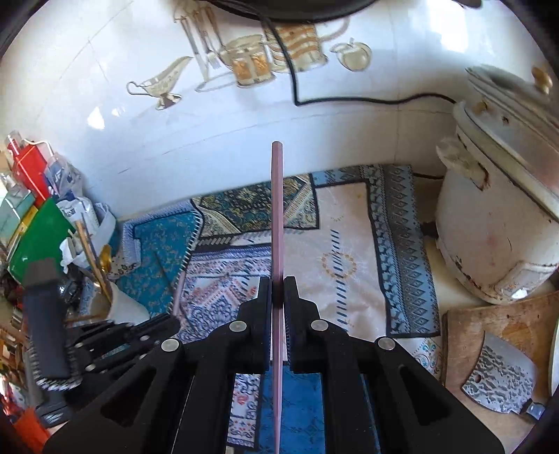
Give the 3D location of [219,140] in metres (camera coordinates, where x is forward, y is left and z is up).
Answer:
(0.328, 0.089, 0.149)

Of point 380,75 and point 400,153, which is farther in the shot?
point 400,153

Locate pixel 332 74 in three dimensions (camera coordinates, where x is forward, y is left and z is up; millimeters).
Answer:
(225, -78, 209)

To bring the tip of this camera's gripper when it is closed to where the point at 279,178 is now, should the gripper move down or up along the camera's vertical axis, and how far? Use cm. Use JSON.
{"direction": "up", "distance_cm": 7.1}

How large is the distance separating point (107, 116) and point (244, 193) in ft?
1.066

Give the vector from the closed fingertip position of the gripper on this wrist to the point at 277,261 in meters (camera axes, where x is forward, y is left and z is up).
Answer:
(-0.006, -0.001, 0.019)

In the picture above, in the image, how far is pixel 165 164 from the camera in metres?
0.370

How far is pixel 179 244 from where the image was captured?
1.421 feet

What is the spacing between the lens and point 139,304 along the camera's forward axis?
13.06 inches

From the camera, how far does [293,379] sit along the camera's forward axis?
0.738ft

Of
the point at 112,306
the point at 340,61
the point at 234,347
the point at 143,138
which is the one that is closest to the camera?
the point at 234,347

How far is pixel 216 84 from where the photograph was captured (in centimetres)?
25.0

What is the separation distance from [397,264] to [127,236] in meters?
0.581

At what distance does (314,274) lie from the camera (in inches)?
12.29

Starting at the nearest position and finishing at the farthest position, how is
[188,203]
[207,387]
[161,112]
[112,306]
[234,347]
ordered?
[207,387], [234,347], [112,306], [161,112], [188,203]

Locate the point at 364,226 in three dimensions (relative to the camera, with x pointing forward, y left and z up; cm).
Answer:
(34.3, -15.4, 0.8)

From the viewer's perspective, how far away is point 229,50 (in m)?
0.208

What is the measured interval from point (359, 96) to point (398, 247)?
23.6 cm

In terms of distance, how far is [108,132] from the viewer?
305mm

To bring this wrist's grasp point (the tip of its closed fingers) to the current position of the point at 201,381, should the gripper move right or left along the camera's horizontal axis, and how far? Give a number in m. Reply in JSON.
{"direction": "left", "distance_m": 0.022}

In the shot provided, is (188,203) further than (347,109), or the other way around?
(188,203)

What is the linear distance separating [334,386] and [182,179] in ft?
1.411

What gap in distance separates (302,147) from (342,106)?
0.095 metres

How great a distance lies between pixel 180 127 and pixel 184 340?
35.0 centimetres

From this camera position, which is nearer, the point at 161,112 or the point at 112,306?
the point at 112,306

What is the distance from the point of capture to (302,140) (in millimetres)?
314

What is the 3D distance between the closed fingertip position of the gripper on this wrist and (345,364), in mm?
77
